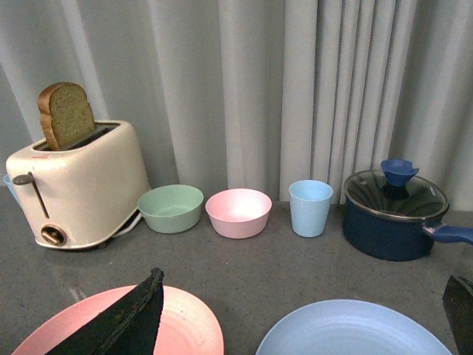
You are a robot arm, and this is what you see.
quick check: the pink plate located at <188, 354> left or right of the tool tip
Left
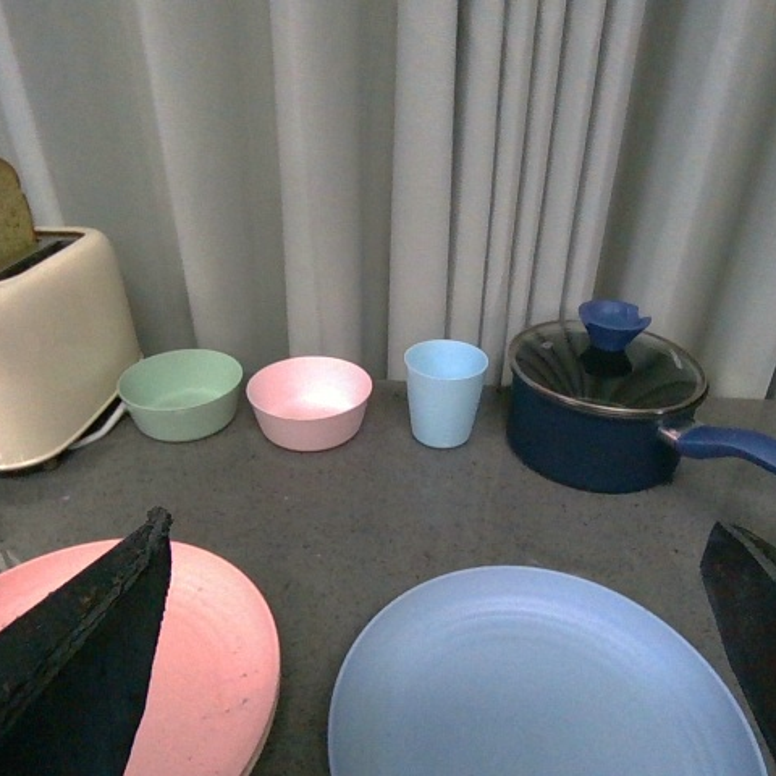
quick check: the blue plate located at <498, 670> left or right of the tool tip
Right
